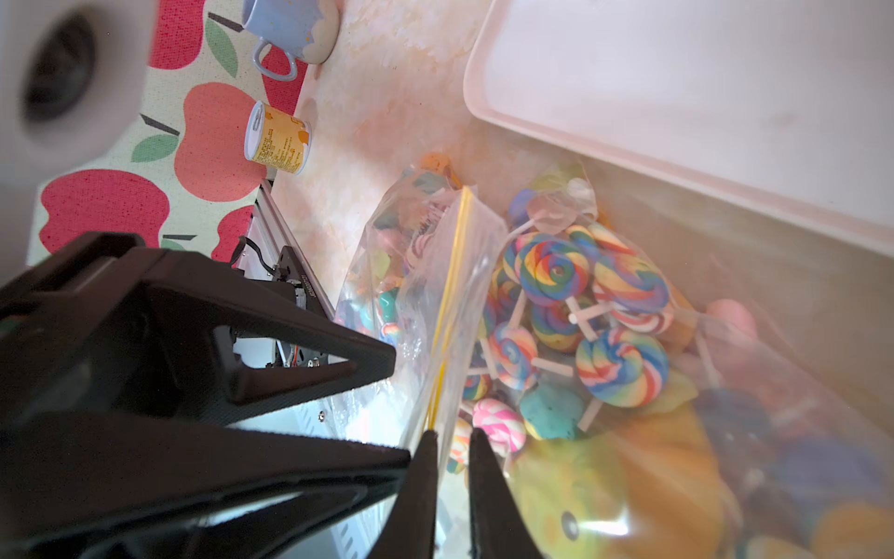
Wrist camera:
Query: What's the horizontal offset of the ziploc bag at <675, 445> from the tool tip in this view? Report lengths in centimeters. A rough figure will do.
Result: 7 cm right to line up with the ziploc bag at <675, 445>.
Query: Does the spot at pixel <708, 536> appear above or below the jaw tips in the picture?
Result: The spot at pixel <708, 536> appears below the jaw tips in the picture.
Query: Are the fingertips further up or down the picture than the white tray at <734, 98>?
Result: In the picture, the fingertips appear further down.
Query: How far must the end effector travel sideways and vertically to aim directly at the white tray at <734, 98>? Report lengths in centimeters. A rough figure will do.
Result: Move 12 cm right and 9 cm up to align with the white tray.
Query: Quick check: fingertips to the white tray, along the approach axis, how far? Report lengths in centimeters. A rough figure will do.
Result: About 8 cm, forward only.
